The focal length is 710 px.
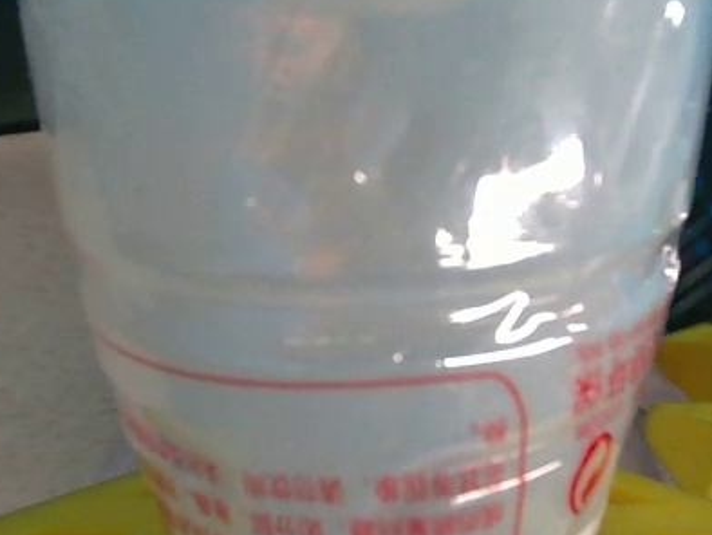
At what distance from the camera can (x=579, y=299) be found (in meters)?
0.06

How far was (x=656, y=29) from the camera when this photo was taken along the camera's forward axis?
6.3cm

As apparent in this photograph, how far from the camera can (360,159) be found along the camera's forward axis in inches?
2.23

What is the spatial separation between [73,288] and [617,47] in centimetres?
54.3

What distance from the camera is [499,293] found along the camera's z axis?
5.8cm

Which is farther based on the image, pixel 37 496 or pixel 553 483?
pixel 37 496

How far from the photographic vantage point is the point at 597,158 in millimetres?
61

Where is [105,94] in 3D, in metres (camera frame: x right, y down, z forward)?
(-0.022, -0.015, 0.062)

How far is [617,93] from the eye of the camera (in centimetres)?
6.1

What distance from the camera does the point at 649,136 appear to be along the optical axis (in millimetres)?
64

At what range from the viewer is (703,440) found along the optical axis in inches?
9.28

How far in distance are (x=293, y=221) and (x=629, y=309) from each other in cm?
3.2

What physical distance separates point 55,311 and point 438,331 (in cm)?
52.8

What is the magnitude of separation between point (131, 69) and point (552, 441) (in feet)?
0.16

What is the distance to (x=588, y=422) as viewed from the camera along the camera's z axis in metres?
0.06

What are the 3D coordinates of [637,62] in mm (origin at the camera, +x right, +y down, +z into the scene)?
(25, -19, 62)

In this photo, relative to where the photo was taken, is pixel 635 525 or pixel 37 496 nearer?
pixel 635 525

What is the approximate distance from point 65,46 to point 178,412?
35 mm

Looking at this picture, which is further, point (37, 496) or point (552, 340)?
point (37, 496)

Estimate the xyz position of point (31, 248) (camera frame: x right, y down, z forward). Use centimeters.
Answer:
(-25.1, -1.5, 55.2)

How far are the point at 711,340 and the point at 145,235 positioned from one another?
0.31 m
